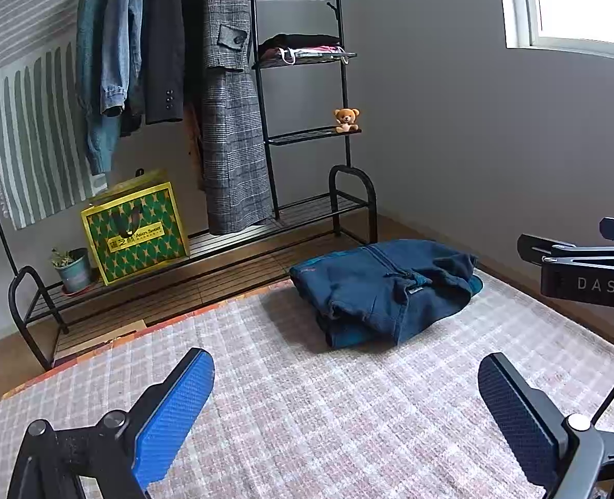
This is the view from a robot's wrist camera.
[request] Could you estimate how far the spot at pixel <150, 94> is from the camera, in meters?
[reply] 0.654 meters
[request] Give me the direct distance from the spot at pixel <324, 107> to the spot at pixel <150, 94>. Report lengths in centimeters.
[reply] 99.9 centimeters
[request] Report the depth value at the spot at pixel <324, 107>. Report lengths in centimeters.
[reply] 147.1 centimeters
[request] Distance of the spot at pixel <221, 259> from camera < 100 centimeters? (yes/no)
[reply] no
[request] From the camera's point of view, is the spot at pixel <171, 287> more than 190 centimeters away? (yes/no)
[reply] no
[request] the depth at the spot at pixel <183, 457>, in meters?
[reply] 0.306 meters
